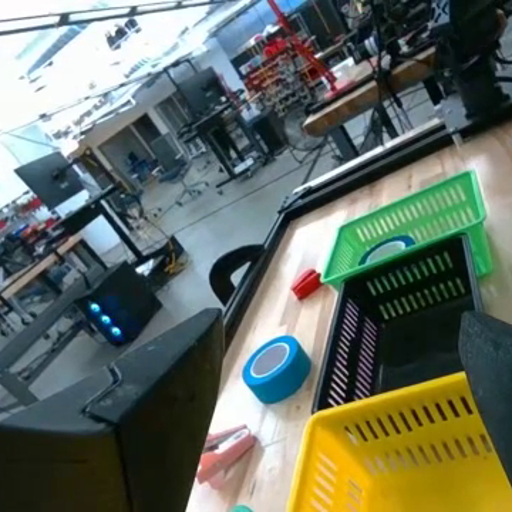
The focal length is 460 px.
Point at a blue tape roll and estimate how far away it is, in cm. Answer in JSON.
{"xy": [278, 367], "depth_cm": 40.8}
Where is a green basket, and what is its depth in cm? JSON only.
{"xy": [438, 212], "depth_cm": 46.8}
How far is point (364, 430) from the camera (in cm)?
26.8
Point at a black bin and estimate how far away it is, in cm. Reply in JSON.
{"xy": [407, 299], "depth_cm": 39.8}
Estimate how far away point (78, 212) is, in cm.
350.6
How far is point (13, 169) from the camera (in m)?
3.69
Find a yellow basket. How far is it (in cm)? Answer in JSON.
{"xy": [397, 454], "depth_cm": 27.0}
